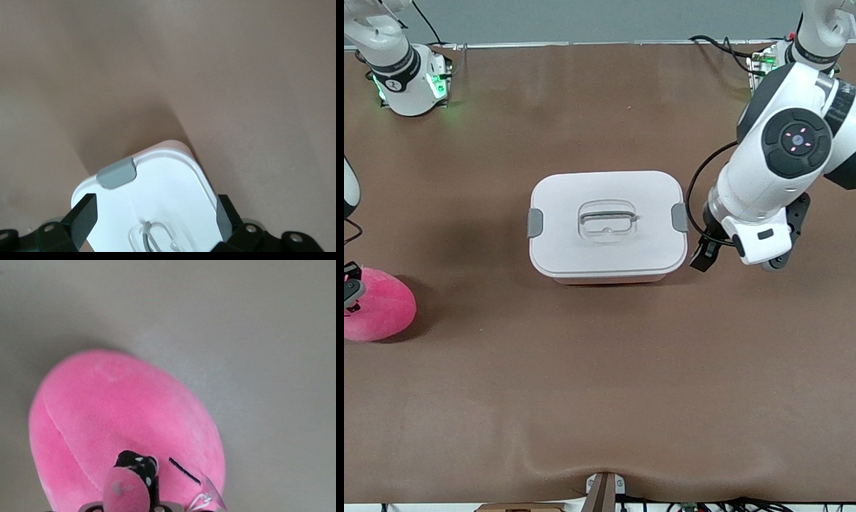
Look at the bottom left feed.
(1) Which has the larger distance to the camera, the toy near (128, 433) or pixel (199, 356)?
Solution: Pixel (199, 356)
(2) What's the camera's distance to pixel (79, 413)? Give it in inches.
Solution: 10.1 inches
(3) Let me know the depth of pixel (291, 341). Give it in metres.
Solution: 0.311 metres
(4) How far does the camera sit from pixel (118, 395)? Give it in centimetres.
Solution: 27.2 centimetres
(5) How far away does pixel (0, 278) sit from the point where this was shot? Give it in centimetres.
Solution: 26.9 centimetres
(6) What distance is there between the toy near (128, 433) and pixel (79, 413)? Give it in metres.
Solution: 0.056 metres
